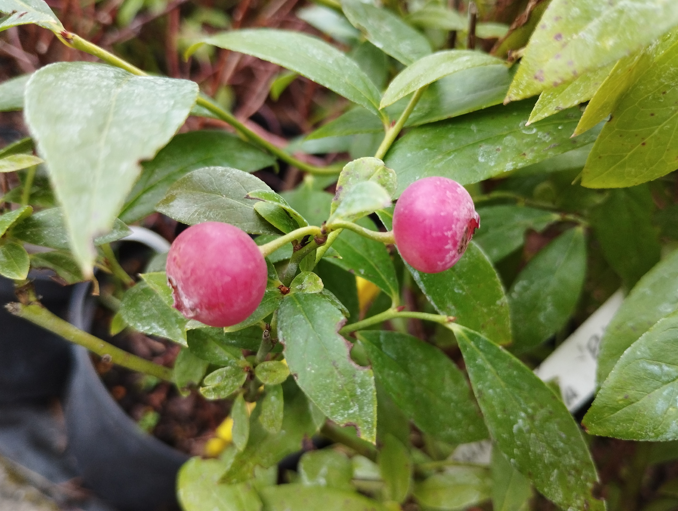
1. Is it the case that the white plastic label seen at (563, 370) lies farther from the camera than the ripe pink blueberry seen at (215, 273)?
Yes
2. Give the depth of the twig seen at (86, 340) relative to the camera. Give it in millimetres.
Approximately 97 millimetres
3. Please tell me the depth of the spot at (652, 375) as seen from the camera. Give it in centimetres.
Approximately 8.2 centimetres
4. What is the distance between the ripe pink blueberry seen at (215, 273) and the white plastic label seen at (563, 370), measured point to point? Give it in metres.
Approximately 0.083 metres
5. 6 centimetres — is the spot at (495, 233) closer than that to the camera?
No
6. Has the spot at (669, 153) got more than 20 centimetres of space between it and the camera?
No
